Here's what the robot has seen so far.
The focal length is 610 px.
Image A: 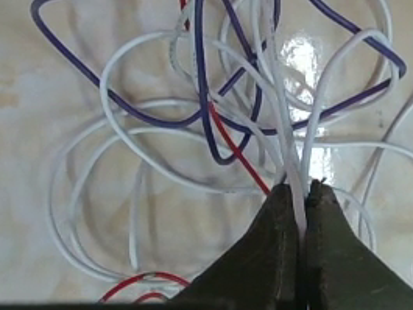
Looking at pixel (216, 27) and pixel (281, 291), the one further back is pixel (216, 27).
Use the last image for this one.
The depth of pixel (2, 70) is 170 millimeters.
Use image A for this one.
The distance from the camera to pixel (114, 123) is 178 millimeters.
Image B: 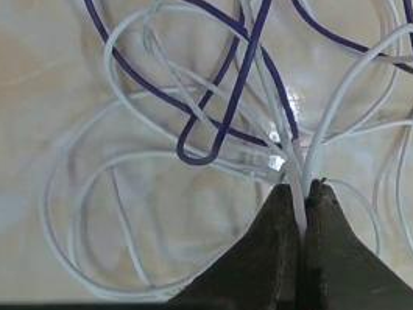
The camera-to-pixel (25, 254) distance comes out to 175 millimeters.
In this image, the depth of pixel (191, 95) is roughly 182 millimeters.
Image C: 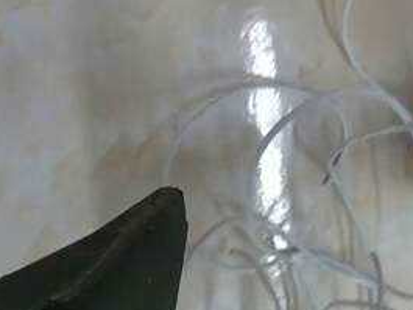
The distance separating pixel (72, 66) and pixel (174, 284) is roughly 68 millimeters.
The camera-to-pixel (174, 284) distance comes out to 137 millimeters.
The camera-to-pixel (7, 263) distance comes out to 175 millimeters.
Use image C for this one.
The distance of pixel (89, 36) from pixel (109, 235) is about 77 millimeters.
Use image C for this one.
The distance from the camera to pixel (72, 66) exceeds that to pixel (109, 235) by 60 millimeters.
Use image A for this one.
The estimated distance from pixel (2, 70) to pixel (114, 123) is 32 millimeters.
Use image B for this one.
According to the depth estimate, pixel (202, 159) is 185 millimeters from the camera.
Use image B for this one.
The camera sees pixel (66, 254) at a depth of 178 millimeters.
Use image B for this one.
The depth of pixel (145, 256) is 183 millimeters.
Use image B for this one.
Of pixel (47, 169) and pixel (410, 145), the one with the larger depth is pixel (410, 145).
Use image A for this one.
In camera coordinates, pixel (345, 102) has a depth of 192 millimeters.
